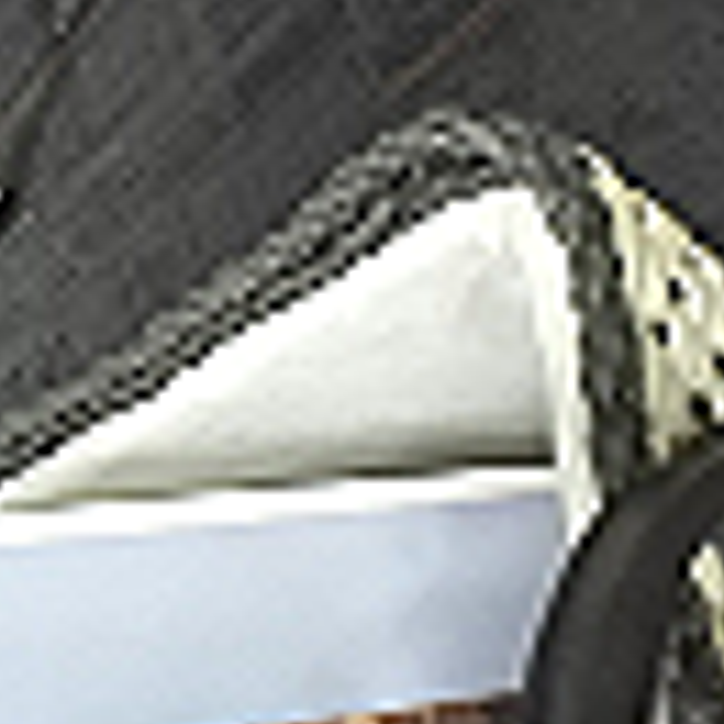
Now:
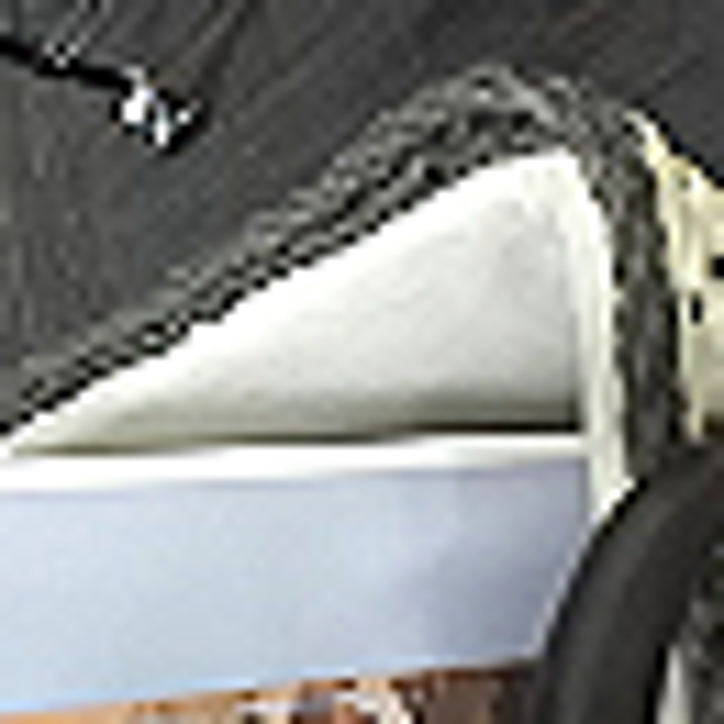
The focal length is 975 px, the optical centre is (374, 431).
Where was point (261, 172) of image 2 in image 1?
[72, 268]
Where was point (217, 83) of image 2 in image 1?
[28, 163]
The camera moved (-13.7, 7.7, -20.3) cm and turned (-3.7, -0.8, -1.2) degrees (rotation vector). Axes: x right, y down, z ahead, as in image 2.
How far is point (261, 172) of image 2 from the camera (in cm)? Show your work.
In image 1: (72, 268)
Lens distortion: small
With the camera's turn undone = (72, 268) rotated by (3.7, 0.8, 1.2) degrees = (87, 197)
Parallax in x = 87 − 261 = -174 px
Pixels from centre = 87 − 374 = -287 px
Depth = (focal length × move right − pixels from centre × move ahead) ÷ parallax = (975 × (-13.7) − (-287) × (-20.3)) ÷ (-174) = (-13357.5 − 5826.1) ÷ (-174) = -19183.6 ÷ (-174) = 110.3 cm
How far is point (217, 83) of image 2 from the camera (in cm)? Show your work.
In image 1: (28, 163)
Lens distortion: small
With the camera's turn undone = (28, 163) rotated by (3.7, 0.8, 1.2) degrees = (43, 88)
Parallax in x = 43 − 217 = -174 px
Pixels from centre = 43 − 374 = -331 px
Depth = (focal length × move right − pixels from centre × move ahead) ÷ parallax = (975 × (-13.7) − (-331) × (-20.3)) ÷ (-174) = (-13357.5 − 6719.3) ÷ (-174) = -20076.8 ÷ (-174) = 115.4 cm
